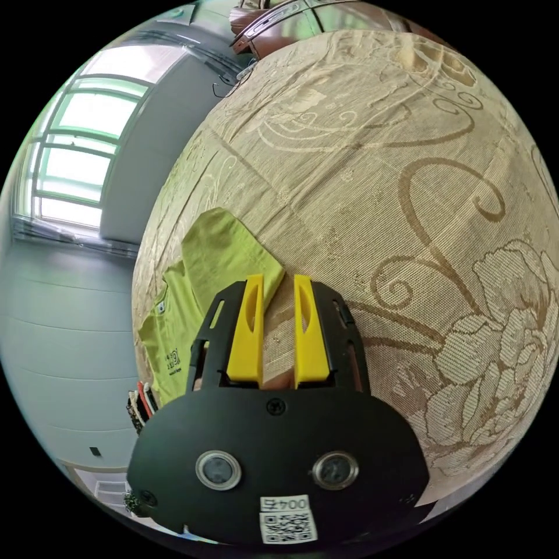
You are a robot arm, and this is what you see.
Input: the depth at the point at (383, 225)? (in cm) Answer in JSON.
Output: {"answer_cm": 13.2}
Input: distance from camera to the t-shirt? (in cm) Answer in JSON.
Output: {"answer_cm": 26.6}
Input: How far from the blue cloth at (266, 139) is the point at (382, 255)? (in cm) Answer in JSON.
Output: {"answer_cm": null}
Input: Compute the depth of the beige floral bed cover at (378, 174) in camera coordinates. (in cm) Answer in JSON.
Output: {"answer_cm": 13.5}
Input: Say which is nearer to the lens: the point at (272, 259) or the point at (264, 175). Answer in JSON.
Output: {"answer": "point at (272, 259)"}
